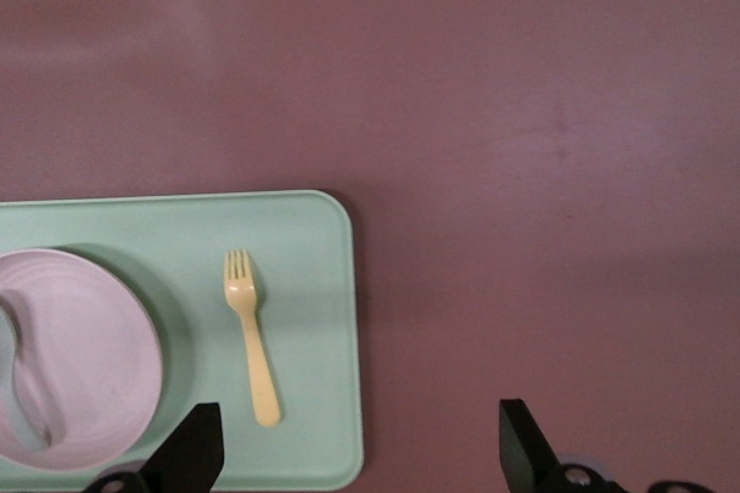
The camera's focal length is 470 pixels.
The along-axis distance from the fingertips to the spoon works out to 23.5 cm.
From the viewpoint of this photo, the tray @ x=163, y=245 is 40.0 cm away.
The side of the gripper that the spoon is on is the left.
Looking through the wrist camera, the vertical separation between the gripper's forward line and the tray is 2.4 cm up.
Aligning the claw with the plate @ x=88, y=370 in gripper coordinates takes 25.7 cm left and 8.9 cm down.
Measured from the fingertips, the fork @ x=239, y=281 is 26.1 cm away.
